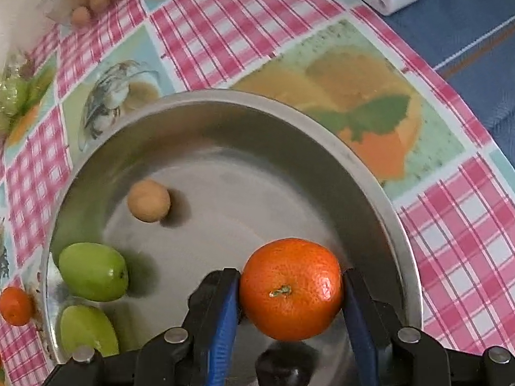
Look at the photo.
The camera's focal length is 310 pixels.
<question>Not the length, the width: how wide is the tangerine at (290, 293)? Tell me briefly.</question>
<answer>1.4 inches, roughly.</answer>
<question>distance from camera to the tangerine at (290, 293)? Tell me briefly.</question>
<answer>Roughly 3.9 inches from the viewpoint.</answer>
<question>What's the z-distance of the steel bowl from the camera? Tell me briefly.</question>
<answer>Roughly 6.5 inches.</answer>
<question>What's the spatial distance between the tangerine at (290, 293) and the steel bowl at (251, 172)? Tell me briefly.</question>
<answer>I get 3.2 inches.</answer>
